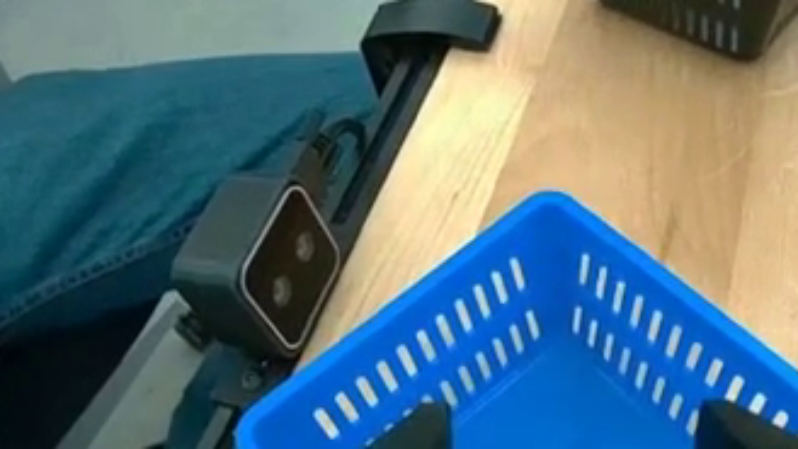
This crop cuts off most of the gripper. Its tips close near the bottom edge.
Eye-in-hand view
Give the along-axis distance from the fingertip plane to the blue basket located at <551, 333>. A rough figure will do. Answer in a sentence.
The approach depth from the fingertips to the blue basket located at <551, 333> is about 14 centimetres.
